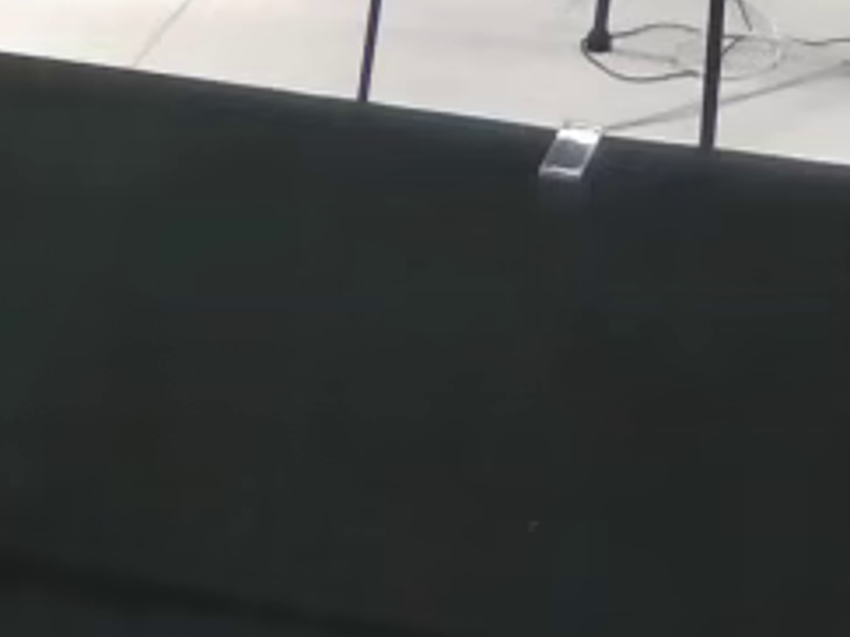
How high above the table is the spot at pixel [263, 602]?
Its height is 0.0 inches.
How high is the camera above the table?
The camera is at 16.9 inches.
